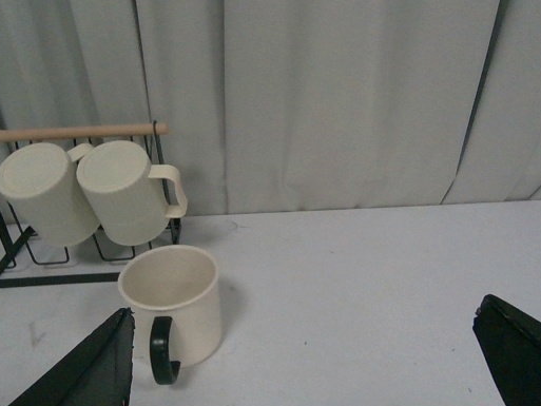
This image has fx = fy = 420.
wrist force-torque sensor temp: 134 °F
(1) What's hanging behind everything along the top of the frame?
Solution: That's a pale grey curtain.
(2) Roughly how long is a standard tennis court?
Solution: A standard tennis court is about 23.8 m (78 ft) long.
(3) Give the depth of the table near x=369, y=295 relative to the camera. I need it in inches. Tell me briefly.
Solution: Somewhere near 19.3 inches.
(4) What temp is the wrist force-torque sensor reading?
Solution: 134 °F
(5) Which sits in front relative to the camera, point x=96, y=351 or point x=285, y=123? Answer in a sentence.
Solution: It's point x=96, y=351.
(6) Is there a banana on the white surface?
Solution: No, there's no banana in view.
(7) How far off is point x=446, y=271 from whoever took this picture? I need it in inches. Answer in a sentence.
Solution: The camera is 20.9 inches from point x=446, y=271.
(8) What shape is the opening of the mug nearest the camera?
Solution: It's round, seen as an oval from this angle.
